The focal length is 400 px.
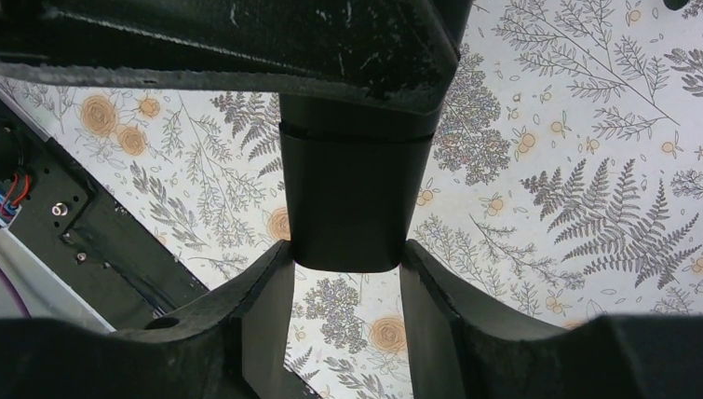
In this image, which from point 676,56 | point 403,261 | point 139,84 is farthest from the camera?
point 676,56

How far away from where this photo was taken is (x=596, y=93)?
1.055 ft

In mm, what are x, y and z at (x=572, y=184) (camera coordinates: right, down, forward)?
(187, -13, 341)

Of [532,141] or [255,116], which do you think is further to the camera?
[255,116]

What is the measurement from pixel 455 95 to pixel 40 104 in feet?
1.321

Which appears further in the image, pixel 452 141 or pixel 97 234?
pixel 97 234

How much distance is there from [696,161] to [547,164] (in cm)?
11.3

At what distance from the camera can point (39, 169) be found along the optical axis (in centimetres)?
40.3

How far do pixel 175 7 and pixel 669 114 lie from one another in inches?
14.98

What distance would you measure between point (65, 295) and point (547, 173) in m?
0.515

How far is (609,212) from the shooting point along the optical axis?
0.342 m

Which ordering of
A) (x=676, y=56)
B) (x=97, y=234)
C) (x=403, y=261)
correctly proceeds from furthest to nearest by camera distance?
(x=97, y=234) > (x=676, y=56) > (x=403, y=261)

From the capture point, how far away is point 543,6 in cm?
31.2

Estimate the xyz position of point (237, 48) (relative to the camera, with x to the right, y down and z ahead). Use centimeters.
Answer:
(-1.9, -2.6, 6.8)

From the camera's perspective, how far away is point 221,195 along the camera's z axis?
1.280ft

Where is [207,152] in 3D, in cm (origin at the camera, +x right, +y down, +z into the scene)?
(-13.7, -4.5, 38.2)

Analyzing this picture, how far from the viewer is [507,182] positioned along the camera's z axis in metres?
0.348

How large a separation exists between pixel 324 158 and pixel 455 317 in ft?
0.179

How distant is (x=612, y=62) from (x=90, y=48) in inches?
14.29

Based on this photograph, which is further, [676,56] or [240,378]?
[676,56]

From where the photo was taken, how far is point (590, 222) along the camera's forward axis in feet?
1.136

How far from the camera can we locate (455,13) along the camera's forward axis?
0.074m

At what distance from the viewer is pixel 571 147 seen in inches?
13.16
